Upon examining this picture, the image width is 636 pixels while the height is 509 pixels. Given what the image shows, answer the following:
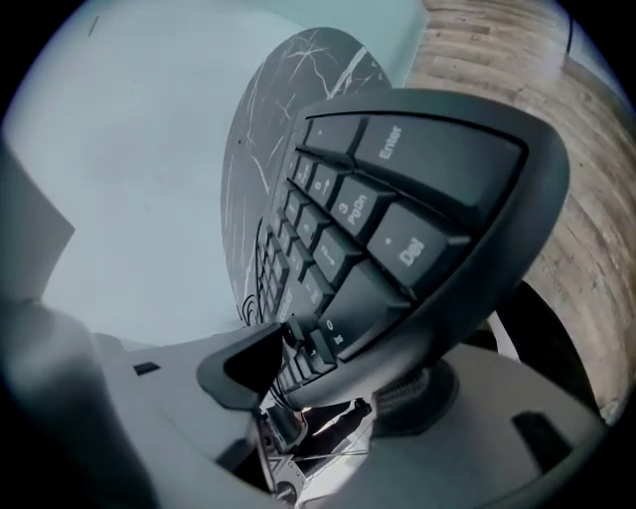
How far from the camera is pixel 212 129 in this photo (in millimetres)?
420

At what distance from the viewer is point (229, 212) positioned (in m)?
0.421

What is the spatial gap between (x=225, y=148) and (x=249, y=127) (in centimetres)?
38.1

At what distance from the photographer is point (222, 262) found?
917mm

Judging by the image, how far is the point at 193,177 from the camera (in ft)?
1.651

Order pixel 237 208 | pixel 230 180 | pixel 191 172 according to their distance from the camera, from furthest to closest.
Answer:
1. pixel 191 172
2. pixel 230 180
3. pixel 237 208

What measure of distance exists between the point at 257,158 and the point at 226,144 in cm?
44.7

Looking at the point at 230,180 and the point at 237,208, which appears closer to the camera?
the point at 237,208

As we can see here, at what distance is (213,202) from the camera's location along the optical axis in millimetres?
636

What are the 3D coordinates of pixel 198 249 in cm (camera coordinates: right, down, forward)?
(-72.6, -2.0, 74.1)

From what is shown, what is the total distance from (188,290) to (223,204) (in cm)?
83.4

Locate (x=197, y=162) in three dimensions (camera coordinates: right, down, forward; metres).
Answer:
(-0.529, -0.383, 0.474)

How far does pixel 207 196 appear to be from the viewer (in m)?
0.598

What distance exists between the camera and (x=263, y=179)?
200 mm

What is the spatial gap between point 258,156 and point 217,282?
1122mm

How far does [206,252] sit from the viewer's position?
31.04 inches

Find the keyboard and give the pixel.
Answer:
(397, 220)

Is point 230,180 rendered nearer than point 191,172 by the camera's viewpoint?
Yes
